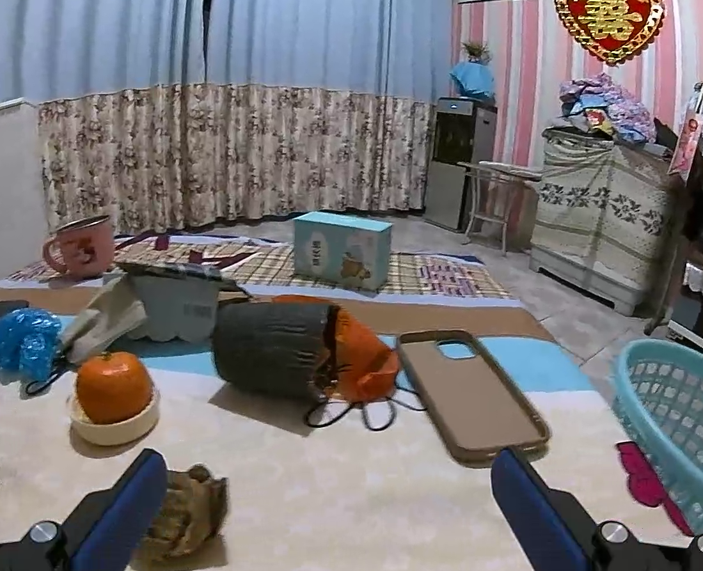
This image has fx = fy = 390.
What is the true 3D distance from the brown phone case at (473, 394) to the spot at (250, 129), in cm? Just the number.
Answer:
247.4
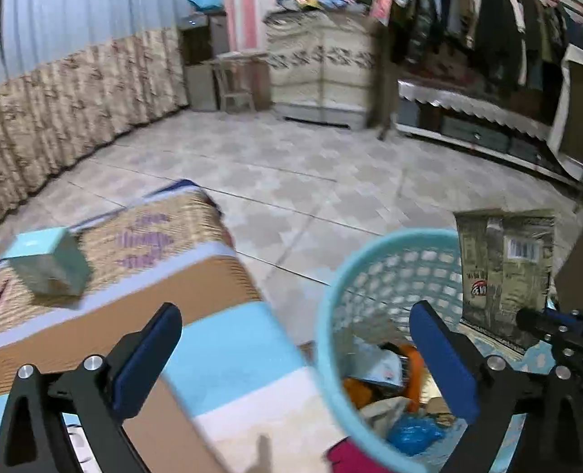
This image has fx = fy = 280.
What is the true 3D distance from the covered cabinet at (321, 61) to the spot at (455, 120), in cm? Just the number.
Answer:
99.7
